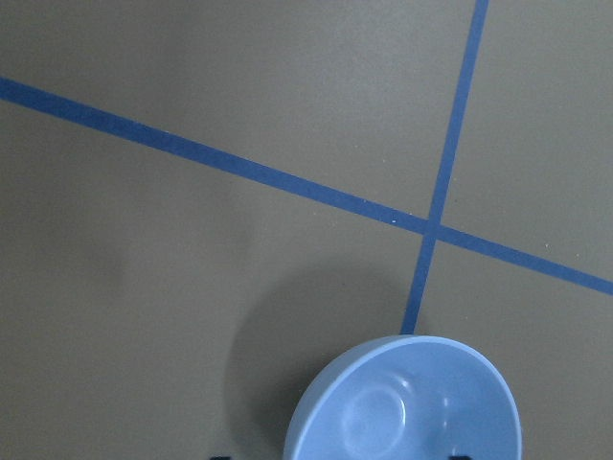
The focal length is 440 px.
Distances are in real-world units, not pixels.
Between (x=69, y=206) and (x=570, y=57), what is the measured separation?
34.8 cm

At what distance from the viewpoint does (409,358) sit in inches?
9.58

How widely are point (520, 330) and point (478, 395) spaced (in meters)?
0.091

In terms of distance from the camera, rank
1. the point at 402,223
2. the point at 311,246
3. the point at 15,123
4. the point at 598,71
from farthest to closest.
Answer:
the point at 598,71
the point at 402,223
the point at 311,246
the point at 15,123

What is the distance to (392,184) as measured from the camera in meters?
0.277

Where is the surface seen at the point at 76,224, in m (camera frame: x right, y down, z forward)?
(-0.113, -0.004, 0.217)

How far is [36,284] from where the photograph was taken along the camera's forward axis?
0.212m

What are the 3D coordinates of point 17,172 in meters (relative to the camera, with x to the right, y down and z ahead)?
(-0.136, -0.028, 0.209)

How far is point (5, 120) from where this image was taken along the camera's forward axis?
0.678 feet

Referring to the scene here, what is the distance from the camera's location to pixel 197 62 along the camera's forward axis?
235 millimetres

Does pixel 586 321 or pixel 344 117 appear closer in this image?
pixel 344 117

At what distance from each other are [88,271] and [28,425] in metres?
0.078

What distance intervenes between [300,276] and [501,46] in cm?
21.0

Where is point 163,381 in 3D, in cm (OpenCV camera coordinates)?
(-7.5, 7.9, 23.3)

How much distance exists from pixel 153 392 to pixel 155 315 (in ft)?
0.132

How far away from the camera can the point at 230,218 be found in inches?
9.57

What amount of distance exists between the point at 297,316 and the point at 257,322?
2.4 cm

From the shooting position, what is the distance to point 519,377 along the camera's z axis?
0.317 metres

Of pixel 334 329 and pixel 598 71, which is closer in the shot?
pixel 334 329

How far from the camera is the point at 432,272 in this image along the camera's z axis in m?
0.289

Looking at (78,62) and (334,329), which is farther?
(334,329)

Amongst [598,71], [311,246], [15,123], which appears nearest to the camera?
[15,123]

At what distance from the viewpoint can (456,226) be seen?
11.60 inches
